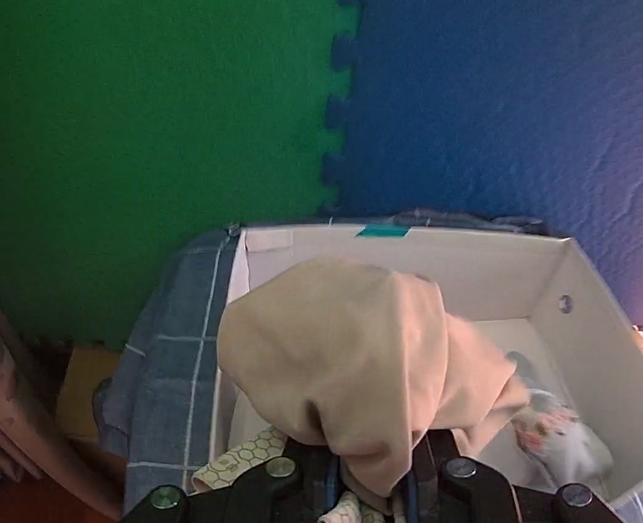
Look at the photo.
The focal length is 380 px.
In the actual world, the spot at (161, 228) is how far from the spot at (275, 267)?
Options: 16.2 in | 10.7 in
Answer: 10.7 in
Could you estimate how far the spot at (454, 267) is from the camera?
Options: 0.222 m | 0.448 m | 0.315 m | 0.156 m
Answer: 0.315 m
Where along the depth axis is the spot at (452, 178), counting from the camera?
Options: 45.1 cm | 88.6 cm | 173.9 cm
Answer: 45.1 cm
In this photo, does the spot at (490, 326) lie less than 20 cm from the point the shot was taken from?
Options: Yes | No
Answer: No
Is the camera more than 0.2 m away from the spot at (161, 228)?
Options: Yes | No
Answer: Yes
